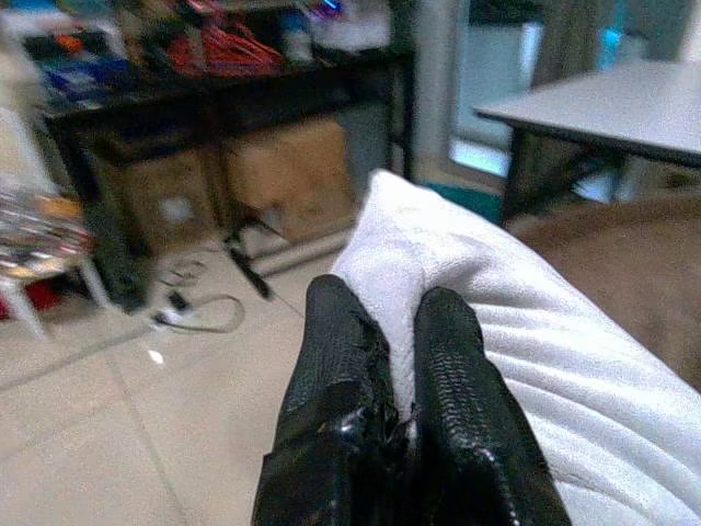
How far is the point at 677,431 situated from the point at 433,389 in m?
0.063

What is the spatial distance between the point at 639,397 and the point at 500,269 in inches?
1.58

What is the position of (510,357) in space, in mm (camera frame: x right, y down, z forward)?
(38, 23, 106)

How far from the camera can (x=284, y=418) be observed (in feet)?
0.212

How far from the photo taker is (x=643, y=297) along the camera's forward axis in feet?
1.611

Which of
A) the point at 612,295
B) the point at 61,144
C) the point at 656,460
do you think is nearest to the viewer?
the point at 656,460

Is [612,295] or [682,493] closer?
[682,493]

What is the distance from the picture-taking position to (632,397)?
3.75 inches

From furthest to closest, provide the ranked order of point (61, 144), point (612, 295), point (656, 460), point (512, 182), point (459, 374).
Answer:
point (61, 144) > point (512, 182) > point (612, 295) > point (656, 460) > point (459, 374)

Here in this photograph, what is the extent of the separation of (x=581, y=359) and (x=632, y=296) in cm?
47.0

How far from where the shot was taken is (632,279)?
1.625 feet

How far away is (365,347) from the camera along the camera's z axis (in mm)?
67

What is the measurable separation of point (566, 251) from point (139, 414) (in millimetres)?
1071

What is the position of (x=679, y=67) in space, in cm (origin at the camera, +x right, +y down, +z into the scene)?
(75.7, -44.3, 103.1)

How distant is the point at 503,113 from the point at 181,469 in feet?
3.336

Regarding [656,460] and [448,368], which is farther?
[656,460]

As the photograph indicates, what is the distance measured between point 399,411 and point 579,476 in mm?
45

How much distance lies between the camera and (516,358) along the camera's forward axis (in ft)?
0.348

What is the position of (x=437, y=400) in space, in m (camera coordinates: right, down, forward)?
(0.012, 0.019, 0.062)

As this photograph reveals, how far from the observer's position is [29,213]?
1213 millimetres

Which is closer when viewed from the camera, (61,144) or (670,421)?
(670,421)

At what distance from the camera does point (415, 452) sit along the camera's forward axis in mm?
63

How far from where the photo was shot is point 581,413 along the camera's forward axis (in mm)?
95
